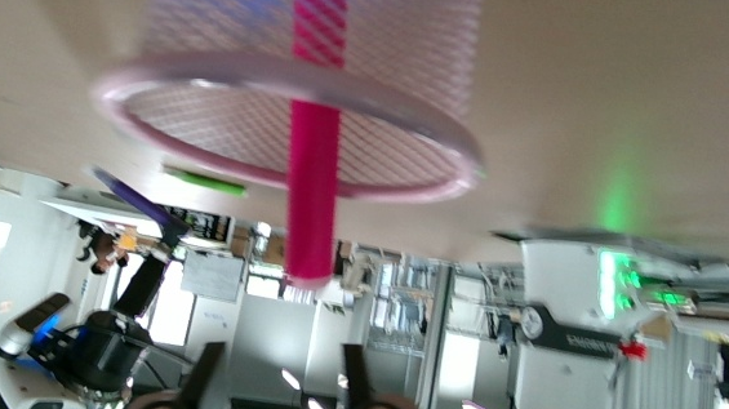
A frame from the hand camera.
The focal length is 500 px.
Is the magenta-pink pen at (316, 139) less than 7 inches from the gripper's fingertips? Yep.
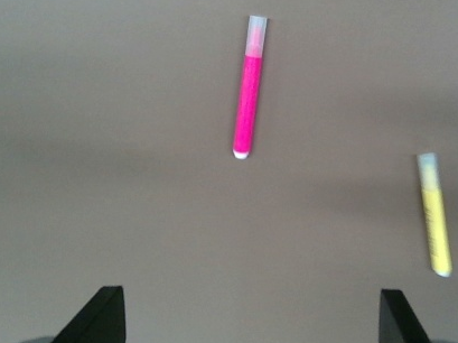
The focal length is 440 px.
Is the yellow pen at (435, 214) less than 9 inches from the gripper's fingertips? Nope.
